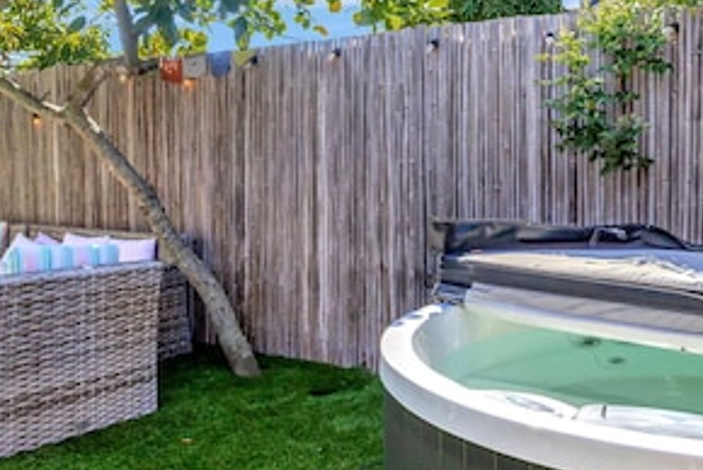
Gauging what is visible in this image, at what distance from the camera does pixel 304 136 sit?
14.8ft

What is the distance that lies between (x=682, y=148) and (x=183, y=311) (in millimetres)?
3151

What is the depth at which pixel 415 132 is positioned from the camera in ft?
13.3

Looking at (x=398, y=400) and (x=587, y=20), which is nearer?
(x=398, y=400)

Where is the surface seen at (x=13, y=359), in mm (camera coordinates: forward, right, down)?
(3506, -1403, 507)

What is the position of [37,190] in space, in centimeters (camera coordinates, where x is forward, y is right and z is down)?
(609, -232, -36)

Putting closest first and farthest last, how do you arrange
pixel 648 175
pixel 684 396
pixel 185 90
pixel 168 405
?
1. pixel 684 396
2. pixel 648 175
3. pixel 168 405
4. pixel 185 90

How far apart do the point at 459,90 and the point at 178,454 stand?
2.10 metres

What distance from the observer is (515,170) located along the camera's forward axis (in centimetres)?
368

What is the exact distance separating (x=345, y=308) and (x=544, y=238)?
184 centimetres

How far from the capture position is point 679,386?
8.74 feet

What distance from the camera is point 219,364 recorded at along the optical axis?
477cm

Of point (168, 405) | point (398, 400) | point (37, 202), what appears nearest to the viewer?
point (398, 400)

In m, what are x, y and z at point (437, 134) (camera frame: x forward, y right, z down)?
(3.97, 0.45, -0.53)

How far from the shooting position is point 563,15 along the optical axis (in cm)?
345

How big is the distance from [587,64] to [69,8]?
3.11 metres

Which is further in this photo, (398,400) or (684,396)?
(684,396)

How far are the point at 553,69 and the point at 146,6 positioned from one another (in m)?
2.02

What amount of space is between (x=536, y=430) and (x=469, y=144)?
8.35 ft

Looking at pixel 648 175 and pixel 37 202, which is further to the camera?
pixel 37 202

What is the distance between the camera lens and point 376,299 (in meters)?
4.28

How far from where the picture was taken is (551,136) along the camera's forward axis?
3536 mm

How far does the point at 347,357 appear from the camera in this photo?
445 cm
